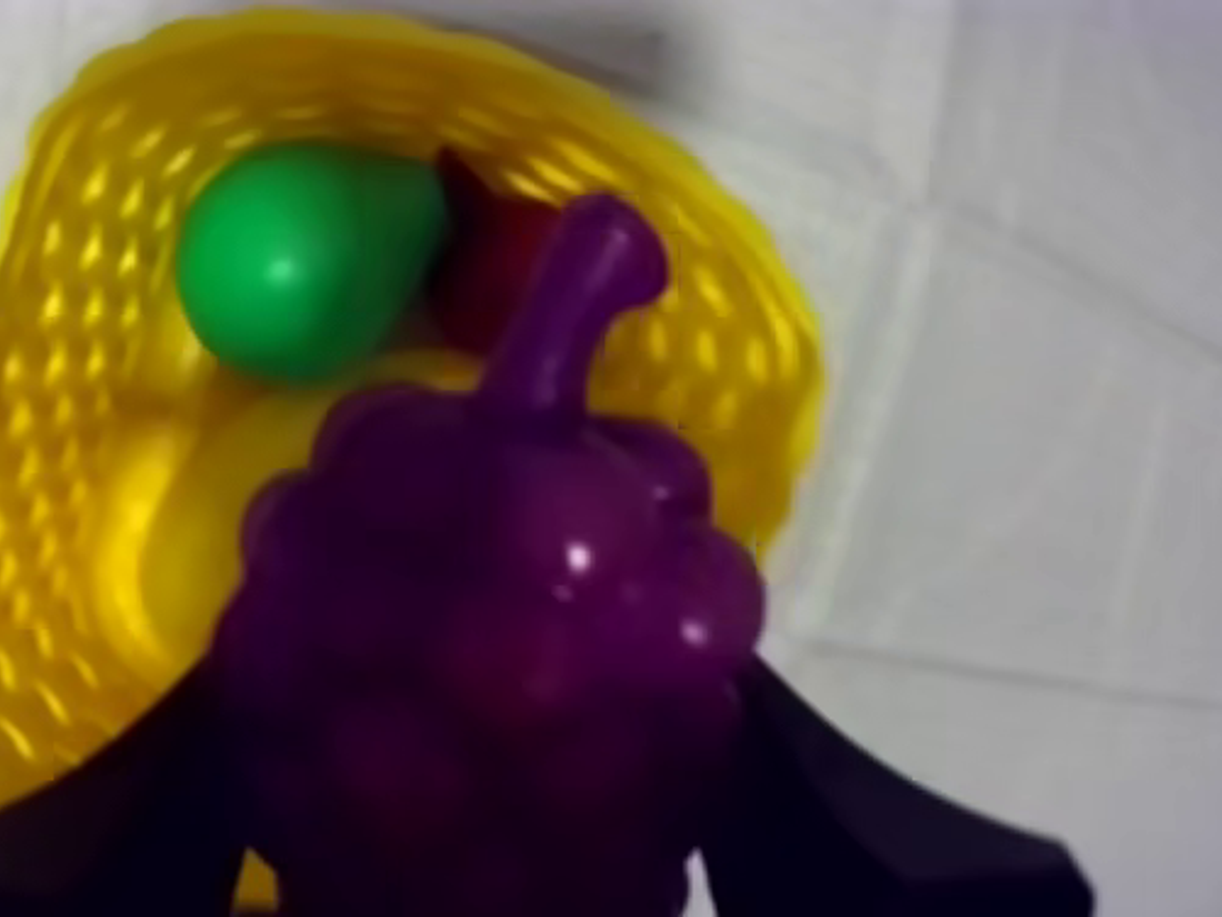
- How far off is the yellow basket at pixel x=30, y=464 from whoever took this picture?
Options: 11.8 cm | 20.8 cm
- 20.8 cm
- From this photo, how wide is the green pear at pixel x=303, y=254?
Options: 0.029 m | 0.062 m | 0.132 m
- 0.062 m
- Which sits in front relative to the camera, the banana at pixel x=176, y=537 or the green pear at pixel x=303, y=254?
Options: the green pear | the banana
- the green pear
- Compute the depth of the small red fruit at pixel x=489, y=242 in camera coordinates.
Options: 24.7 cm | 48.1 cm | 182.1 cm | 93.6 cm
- 24.7 cm
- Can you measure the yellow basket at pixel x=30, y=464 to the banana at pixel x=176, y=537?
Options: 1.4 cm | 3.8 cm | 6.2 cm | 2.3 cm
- 6.2 cm
